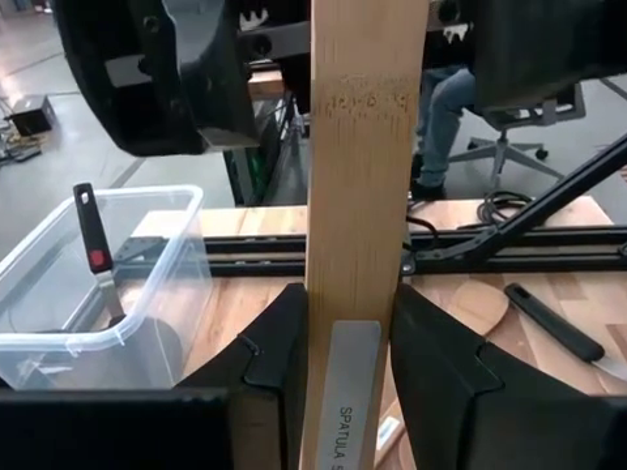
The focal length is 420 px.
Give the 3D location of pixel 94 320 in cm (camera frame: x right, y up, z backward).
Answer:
(-29.0, -11.4, -55.4)

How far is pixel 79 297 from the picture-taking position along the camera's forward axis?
0.55 metres

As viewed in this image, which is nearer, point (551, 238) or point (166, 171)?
point (551, 238)

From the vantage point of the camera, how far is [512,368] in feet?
0.21

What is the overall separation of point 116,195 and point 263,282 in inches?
9.04

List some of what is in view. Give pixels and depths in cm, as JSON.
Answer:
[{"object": "handle", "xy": [359, 196], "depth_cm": 9.5}]

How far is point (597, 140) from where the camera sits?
101.87 inches

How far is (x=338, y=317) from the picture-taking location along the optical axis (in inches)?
4.06

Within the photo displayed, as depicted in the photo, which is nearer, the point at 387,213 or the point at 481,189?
the point at 387,213

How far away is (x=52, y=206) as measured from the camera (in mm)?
2783

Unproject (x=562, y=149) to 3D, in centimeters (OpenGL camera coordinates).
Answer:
(149.5, 51.4, -254.3)

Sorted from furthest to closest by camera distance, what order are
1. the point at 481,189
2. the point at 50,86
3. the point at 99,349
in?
the point at 50,86, the point at 481,189, the point at 99,349

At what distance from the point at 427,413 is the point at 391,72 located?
67mm

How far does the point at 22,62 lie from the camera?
4.80m

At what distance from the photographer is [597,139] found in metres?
2.60

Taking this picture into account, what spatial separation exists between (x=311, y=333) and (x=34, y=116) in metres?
4.49

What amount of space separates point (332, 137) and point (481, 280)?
1.727 feet

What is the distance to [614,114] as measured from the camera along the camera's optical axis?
284.6 centimetres
